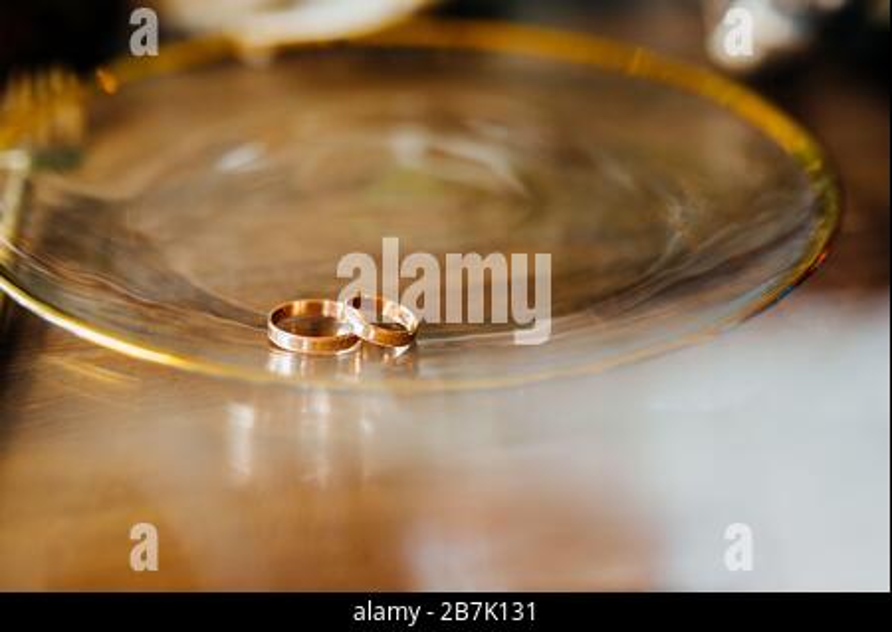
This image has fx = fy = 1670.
- length estimate for the ring band at pixel column 312, row 339: 2.1 centimeters
- the ring band at pixel column 312, row 339 z distance from camera: 39.5 centimeters
